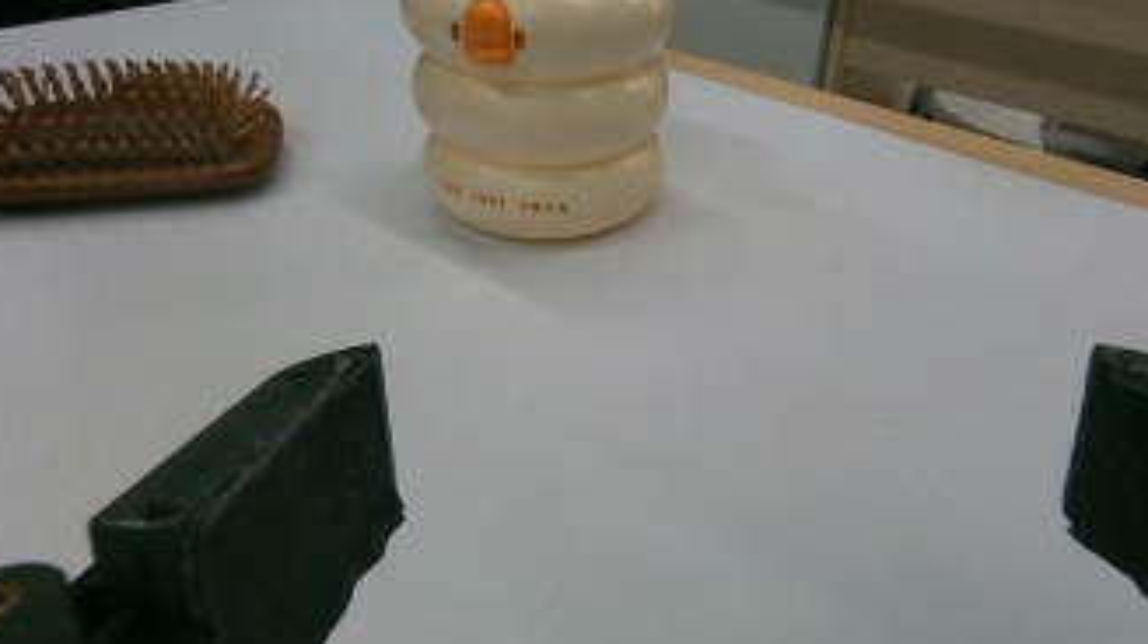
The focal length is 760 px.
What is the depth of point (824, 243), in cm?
32.1
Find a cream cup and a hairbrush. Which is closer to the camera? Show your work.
Cream cup: pixel (530, 5), depth ≈ 24.9 cm
Hairbrush: pixel (96, 127), depth ≈ 31.8 cm
Compare the depths: 24.9 < 31.8
Answer: cream cup
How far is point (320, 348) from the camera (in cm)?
24.8
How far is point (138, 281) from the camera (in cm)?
27.2
